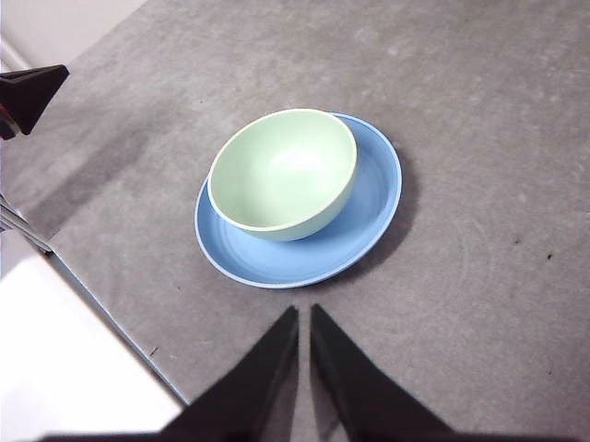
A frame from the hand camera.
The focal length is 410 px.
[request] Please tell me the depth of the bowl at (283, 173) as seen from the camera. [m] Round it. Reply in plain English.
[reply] From where the picture was taken, the bowl at (283, 173) is about 0.41 m away.
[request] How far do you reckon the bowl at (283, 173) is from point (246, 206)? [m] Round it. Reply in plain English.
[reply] Measured in 3D, the distance from the bowl at (283, 173) to point (246, 206) is 0.05 m.
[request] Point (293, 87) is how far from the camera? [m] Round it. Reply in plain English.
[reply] The scene depth at point (293, 87) is 0.51 m.
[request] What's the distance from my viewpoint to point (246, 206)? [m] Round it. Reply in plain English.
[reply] The estimated depth of point (246, 206) from the camera is 0.39 m.
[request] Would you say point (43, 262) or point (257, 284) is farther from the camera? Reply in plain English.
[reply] Between point (43, 262) and point (257, 284), the one lying at greater depth is point (43, 262).
